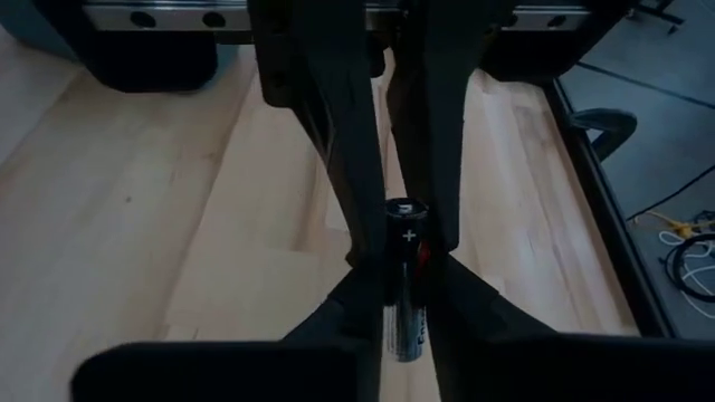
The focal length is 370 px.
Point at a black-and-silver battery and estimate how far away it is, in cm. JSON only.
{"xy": [408, 251], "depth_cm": 9.8}
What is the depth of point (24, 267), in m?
0.220
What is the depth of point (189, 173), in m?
0.290
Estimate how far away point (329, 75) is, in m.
0.096
